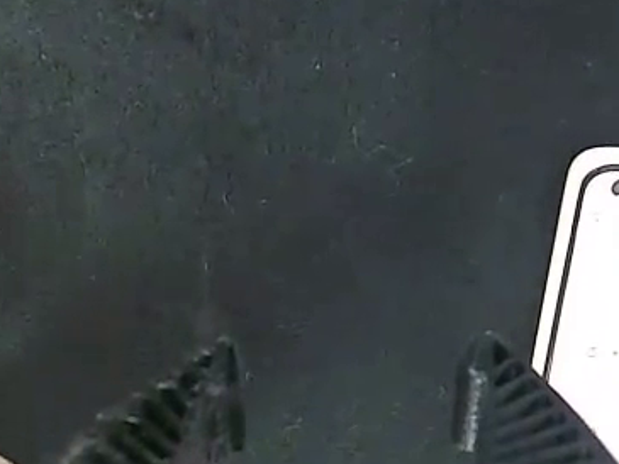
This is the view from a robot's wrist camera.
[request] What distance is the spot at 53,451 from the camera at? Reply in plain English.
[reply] It's 24.9 cm away.
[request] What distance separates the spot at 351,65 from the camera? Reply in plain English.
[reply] Roughly 21.9 cm.
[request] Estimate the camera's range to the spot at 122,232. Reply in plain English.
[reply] Maybe 22.6 cm.
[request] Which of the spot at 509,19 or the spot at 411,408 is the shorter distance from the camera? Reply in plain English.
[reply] The spot at 509,19 is nearer.
